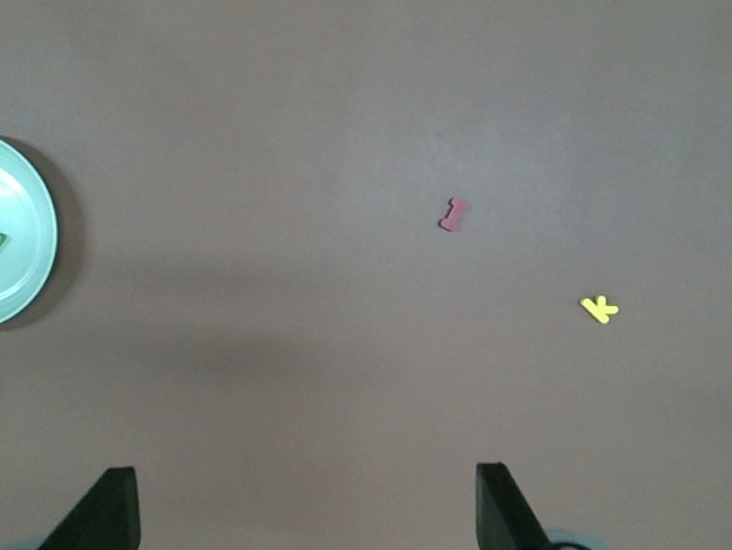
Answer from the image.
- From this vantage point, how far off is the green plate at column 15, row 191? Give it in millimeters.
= 555
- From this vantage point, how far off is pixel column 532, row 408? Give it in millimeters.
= 603
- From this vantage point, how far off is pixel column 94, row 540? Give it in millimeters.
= 121
